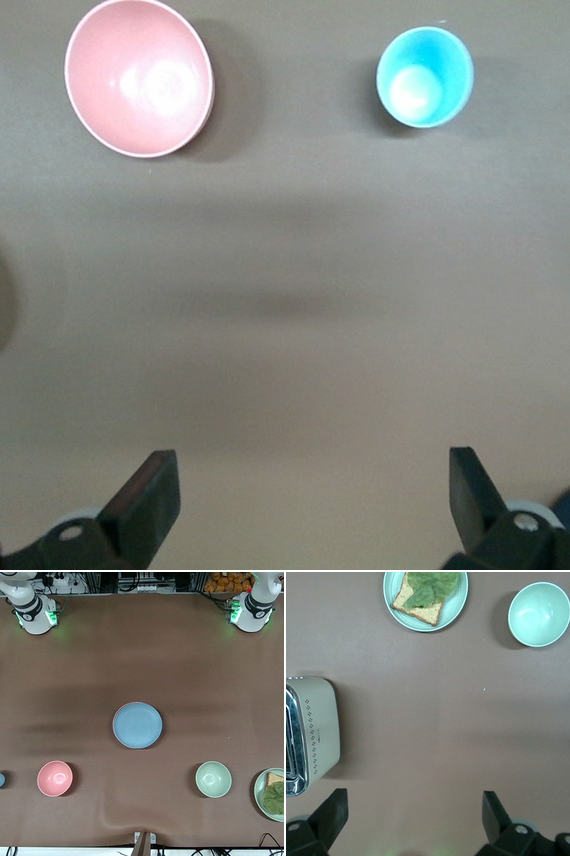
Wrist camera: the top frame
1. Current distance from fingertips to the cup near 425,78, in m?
0.389 m
